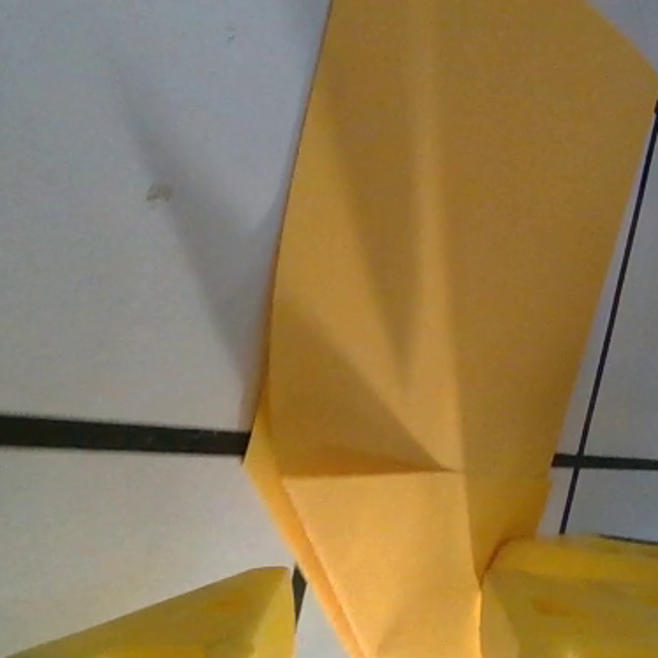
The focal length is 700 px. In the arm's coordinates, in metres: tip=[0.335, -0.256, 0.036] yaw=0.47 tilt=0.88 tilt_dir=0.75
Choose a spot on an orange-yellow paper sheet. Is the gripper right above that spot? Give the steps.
Orange-yellow paper sheet: pixel (481, 106)
Where the gripper would land: (261, 539)
Offset right in the image: about 0.055 m
Offset up in the image: about 0.069 m
Image right, in the arm's axes = (cos(yaw), sin(yaw)) = (cos(0.47), sin(0.47)) = (0.892, 0.453)
Image up, in the arm's axes = (-sin(yaw), cos(yaw)) = (-0.453, 0.892)
Move = offset right * image right + offset up * image up = 0.055 * (0.892, 0.453) + 0.069 * (-0.453, 0.892) = (0.018, 0.086) m
Target = tip + move = (0.335, -0.256) + (0.018, 0.086) = (0.353, -0.170) m
Length of the move = sqrt(0.018^2 + 0.086^2) = 0.088 m
Lined up (within 0.02 m)? 0.088 >= 0.02, so no
